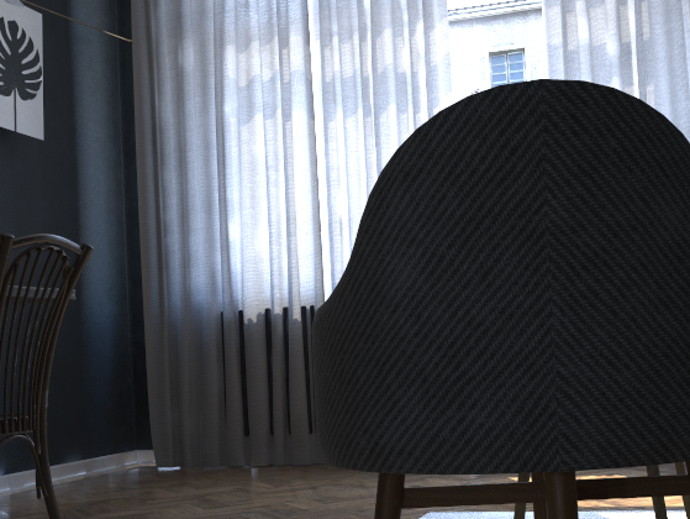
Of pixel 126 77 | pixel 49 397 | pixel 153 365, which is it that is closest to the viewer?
pixel 49 397

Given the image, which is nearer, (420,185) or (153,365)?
(420,185)

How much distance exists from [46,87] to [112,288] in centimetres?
103

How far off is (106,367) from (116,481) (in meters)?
0.72

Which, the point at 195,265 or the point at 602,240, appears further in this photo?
the point at 195,265

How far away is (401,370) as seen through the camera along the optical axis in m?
1.35

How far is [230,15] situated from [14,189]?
134cm

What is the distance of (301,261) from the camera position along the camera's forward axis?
17.0 ft

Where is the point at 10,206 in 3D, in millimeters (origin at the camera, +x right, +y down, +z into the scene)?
(-1440, -224, 4852)

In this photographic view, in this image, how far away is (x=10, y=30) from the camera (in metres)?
4.78

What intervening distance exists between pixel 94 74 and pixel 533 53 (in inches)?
85.2

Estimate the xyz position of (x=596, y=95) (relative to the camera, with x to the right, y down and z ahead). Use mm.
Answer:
(291, -189, 1256)

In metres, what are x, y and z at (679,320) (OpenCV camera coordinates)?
(0.41, 0.07, 1.30)

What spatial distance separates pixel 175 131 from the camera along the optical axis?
213 inches

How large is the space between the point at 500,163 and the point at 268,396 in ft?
13.2

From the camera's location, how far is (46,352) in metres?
2.67

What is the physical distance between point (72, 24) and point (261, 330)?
174 centimetres

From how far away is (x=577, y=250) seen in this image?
1271 millimetres

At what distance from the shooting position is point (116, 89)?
5.73 meters

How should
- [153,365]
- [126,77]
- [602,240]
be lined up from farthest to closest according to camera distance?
[126,77], [153,365], [602,240]

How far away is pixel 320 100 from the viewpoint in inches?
203

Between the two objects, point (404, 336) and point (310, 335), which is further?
point (310, 335)

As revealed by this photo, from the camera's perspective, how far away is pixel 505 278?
128 centimetres
